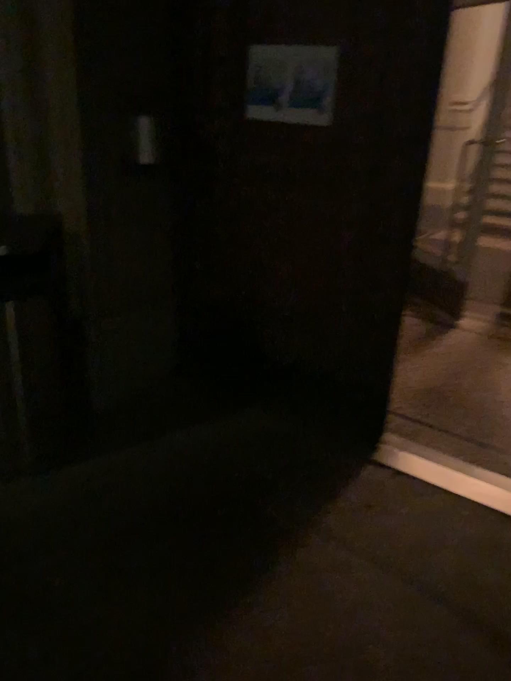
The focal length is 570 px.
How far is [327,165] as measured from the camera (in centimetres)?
239

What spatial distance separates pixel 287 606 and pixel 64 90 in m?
2.13

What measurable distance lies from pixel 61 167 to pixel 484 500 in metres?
2.27

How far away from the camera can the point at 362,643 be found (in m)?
1.75

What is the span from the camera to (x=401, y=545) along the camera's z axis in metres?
2.12

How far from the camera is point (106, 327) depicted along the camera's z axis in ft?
9.34

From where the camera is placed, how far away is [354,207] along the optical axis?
7.78 feet

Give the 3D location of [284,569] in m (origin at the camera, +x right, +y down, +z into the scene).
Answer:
(0.11, 0.83, 1.99)

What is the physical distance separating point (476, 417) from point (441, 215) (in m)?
1.59

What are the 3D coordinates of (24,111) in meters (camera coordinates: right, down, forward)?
(-0.96, -0.92, 2.37)

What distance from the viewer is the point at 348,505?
232 cm

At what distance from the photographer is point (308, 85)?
233 cm

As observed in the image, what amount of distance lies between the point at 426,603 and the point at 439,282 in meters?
2.68

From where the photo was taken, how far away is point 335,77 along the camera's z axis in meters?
2.25

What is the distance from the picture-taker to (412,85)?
6.81 ft

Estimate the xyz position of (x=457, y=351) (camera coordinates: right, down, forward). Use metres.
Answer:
(1.36, 0.12, 3.81)
